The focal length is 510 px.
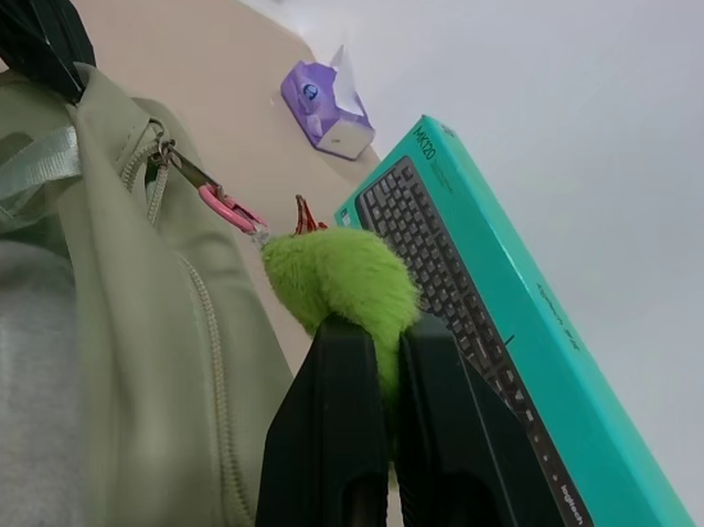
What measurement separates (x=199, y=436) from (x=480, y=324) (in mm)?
338

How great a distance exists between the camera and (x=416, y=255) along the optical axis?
1.576 ft

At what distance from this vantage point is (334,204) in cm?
61.8

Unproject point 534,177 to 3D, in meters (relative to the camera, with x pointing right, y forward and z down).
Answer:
(0.237, 0.672, -0.113)

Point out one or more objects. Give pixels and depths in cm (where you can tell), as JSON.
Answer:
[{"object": "pink clip", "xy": [225, 206]}, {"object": "pouch", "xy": [114, 347], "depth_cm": 10.6}, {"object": "plush", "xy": [338, 278], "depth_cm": 8.5}]

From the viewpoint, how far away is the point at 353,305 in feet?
0.267

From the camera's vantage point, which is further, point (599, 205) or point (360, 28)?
point (360, 28)

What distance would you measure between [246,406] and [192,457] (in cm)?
1.8

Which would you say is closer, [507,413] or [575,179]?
[507,413]

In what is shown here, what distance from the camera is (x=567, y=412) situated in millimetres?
346

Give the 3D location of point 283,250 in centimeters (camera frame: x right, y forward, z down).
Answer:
(-1.4, 10.3, -0.3)

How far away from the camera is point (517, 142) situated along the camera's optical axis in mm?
687

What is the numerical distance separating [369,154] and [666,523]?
621mm

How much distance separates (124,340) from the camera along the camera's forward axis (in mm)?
105

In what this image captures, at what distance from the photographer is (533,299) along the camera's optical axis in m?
0.388

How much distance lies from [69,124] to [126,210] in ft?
0.190

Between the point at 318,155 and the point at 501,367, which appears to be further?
the point at 318,155

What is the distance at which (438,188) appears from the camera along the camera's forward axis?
1.578 ft
